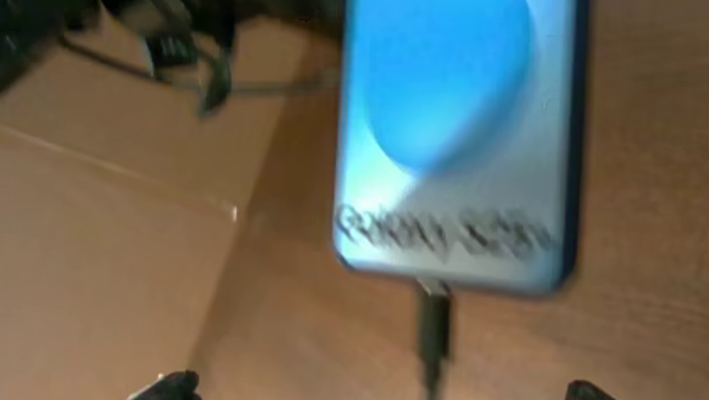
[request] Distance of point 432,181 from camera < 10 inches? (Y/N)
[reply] Y
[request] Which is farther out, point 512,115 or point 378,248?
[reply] point 378,248
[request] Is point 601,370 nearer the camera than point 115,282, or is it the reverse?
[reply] point 601,370
